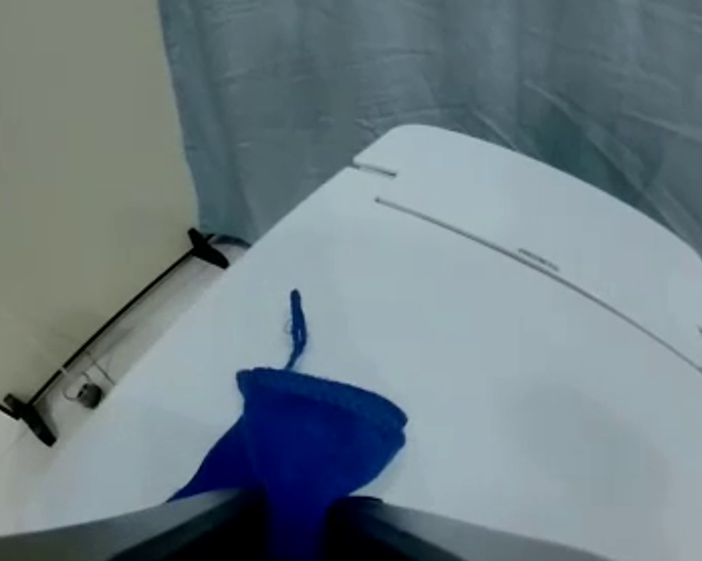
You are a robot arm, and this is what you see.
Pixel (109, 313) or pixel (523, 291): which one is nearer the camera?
pixel (523, 291)
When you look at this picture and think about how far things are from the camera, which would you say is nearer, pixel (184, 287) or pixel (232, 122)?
pixel (232, 122)
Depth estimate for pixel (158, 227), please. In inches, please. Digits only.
31
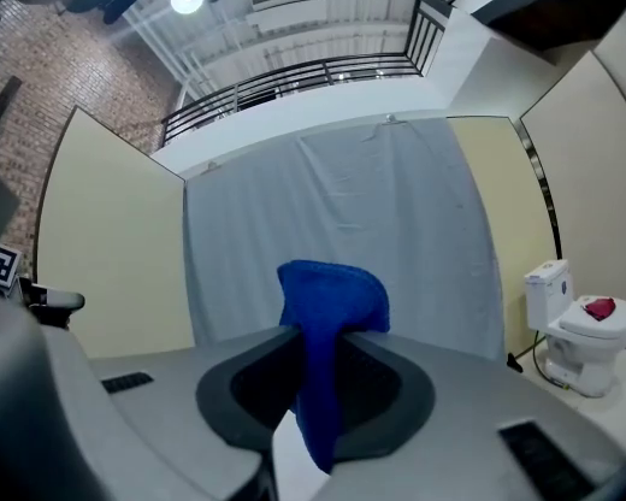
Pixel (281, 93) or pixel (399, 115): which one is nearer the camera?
pixel (399, 115)
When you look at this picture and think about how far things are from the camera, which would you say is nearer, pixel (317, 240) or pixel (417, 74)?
pixel (317, 240)
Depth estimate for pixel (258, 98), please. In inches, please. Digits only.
84
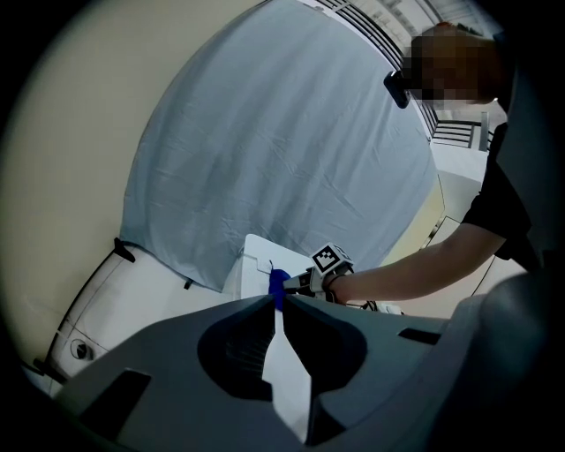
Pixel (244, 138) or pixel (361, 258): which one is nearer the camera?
pixel (244, 138)
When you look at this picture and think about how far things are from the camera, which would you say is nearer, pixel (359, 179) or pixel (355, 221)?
pixel (359, 179)
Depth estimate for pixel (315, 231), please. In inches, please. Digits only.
30
